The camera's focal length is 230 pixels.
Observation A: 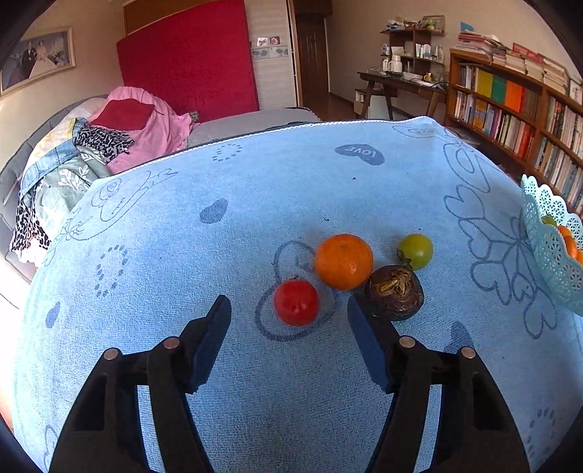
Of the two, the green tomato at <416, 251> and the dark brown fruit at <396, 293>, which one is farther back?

The green tomato.

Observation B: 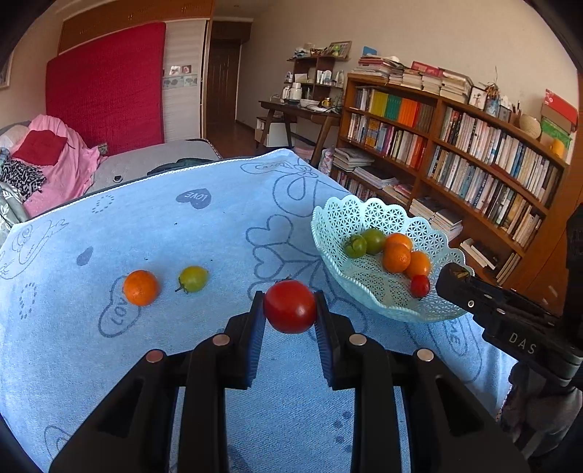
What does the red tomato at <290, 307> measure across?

26 mm.

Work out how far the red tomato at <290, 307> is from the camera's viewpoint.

105 mm.

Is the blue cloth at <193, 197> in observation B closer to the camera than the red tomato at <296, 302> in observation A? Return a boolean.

False

